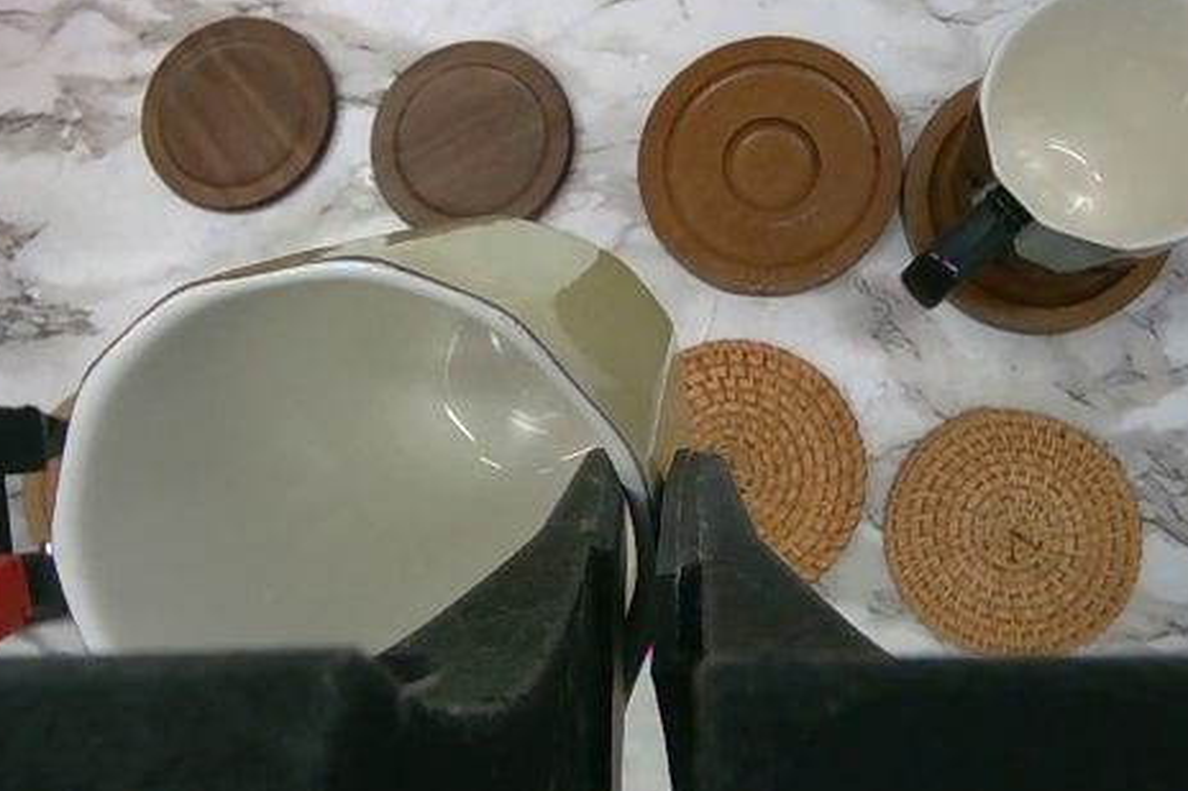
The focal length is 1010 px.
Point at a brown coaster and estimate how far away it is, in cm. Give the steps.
Location: (774, 144)
Endpoints: (638, 166), (899, 166)
Size in the image = 899 − 638 = 261 px
True size ≈ 10.8 cm
Depth = focal length × true size ÷ size in the image = 1010 × 10.8 ÷ 261 = 41.8 cm
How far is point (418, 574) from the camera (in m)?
0.177
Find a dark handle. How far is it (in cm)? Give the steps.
Location: (994, 221)
Endpoints: (914, 297), (1017, 201)
Size in the image = √((1017 − 914)² + (297 − 201)²) = 141 px
True size ≈ 4.2 cm
Depth = focal length × true size ÷ size in the image = 1010 × 4.2 ÷ 141 = 30.1 cm
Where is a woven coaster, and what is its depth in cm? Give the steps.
Location: (1012, 515)
Endpoints: (887, 531), (1140, 531)
Size in the image = 1140 − 887 = 253 px
True size ≈ 9.8 cm
Depth = focal length × true size ÷ size in the image = 1010 × 9.8 ÷ 253 = 39.1 cm
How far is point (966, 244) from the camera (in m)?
0.305
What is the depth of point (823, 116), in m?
0.419
